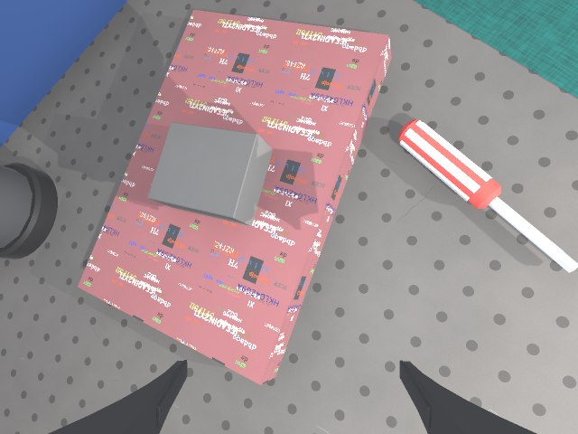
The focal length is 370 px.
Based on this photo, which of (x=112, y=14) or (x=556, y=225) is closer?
(x=556, y=225)

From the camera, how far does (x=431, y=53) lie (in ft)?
0.873

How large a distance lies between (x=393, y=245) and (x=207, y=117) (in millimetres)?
166

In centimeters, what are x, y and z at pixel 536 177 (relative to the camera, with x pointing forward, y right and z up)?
(23.0, 15.3, 2.4)

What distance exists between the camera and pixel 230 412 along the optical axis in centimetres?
25.9

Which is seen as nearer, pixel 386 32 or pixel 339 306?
pixel 339 306

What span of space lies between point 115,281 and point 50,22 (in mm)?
252

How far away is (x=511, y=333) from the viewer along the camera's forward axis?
0.217 m

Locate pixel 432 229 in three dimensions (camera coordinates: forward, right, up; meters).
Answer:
(0.242, 0.093, -0.008)

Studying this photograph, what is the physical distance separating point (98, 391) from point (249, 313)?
15.6cm

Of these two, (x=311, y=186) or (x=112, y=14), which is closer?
(x=311, y=186)

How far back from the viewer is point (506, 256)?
0.742 feet

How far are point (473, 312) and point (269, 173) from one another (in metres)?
0.157

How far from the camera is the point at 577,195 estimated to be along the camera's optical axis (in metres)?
0.221

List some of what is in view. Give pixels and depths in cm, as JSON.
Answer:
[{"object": "screwdriver", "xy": [471, 183], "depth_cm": 22.2}, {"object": "block", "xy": [211, 172], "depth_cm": 23.8}, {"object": "book", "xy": [221, 261], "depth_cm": 25.5}]

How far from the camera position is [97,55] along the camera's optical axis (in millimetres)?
371

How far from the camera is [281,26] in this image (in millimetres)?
279

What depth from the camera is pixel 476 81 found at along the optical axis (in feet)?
0.828
